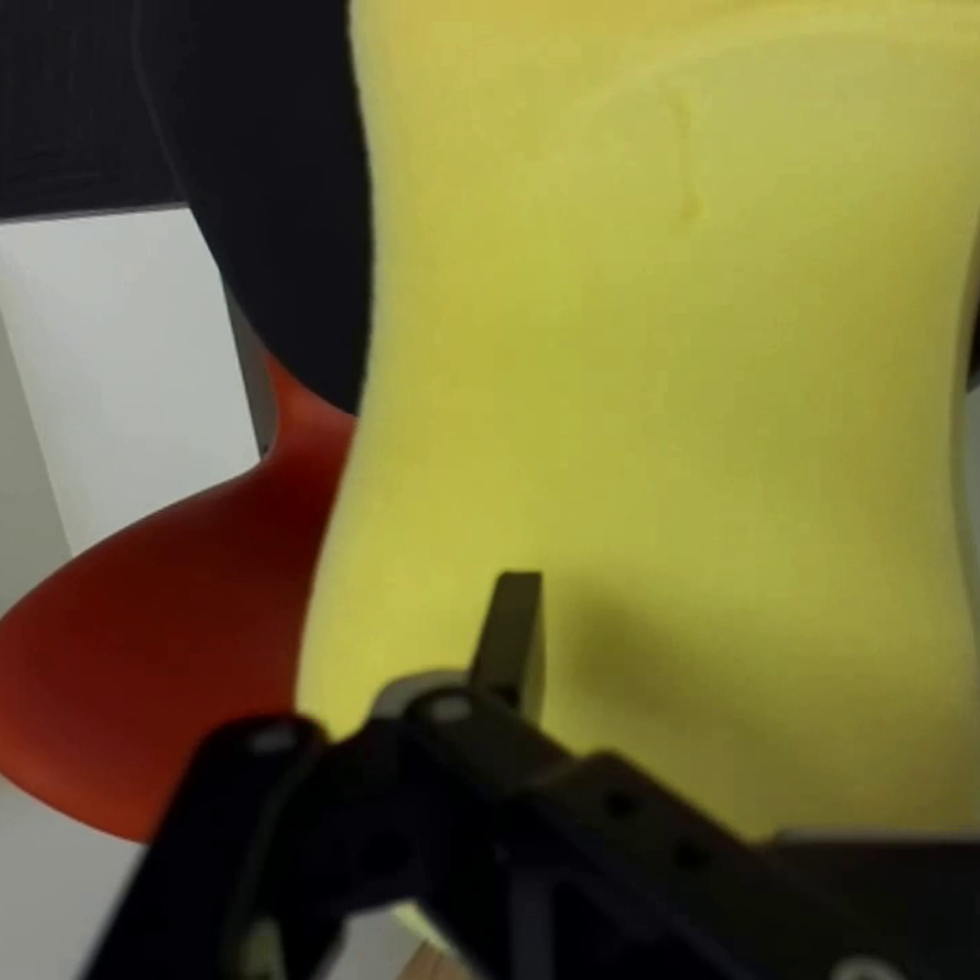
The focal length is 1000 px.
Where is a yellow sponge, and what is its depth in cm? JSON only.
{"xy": [694, 178], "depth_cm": 15.7}
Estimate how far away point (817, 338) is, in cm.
15.3
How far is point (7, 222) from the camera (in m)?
0.964
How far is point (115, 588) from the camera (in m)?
0.668
